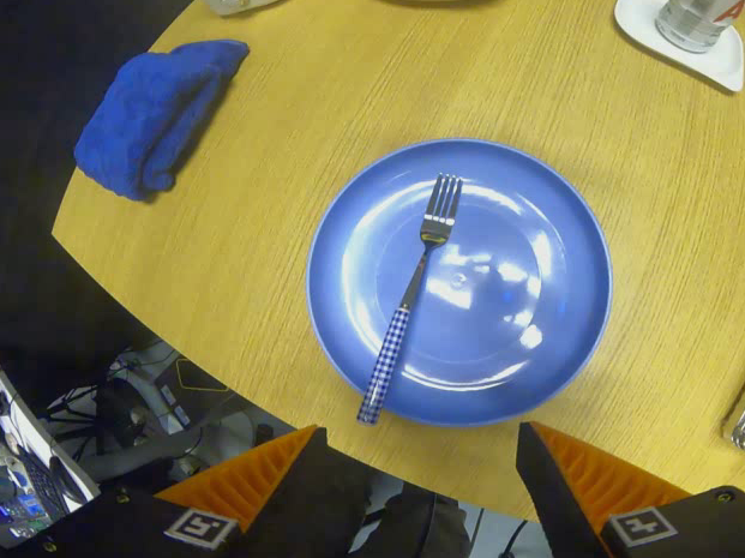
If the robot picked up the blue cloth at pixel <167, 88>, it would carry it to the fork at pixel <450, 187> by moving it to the right in the frame.
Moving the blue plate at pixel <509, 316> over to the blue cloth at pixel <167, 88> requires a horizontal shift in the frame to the left.
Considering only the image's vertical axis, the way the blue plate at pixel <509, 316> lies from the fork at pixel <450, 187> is down.
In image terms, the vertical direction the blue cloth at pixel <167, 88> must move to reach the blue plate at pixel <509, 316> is down.
